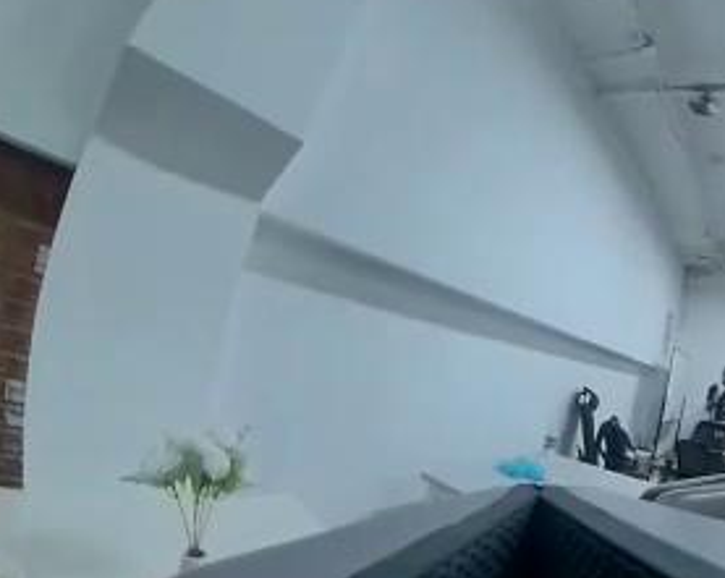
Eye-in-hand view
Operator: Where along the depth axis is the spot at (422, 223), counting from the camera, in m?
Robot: ~1.313 m
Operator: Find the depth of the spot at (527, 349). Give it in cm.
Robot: ~202.3 cm
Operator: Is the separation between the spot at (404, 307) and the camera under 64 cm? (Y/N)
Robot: N
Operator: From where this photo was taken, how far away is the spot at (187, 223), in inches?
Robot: ~35.1 in
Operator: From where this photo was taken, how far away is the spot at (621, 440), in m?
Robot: ~2.144 m
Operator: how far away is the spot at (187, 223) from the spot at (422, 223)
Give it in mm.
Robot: ~712 mm
